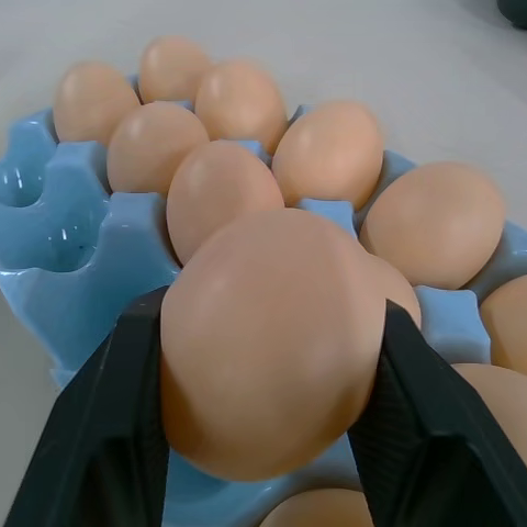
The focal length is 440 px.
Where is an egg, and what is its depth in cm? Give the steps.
Location: (435, 224)
Edge pixels: (391, 184), (487, 260)
Size in the image = sqrt((487 - 391)^2 + (260 - 184)^2) = 122 px
True size ≈ 3.9 cm
Distance = focal length * true size / size in the image = 440 * 3.9 / 122 = 14.1 cm
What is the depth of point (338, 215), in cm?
15.0
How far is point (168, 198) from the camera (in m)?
0.149
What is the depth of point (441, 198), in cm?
13.6
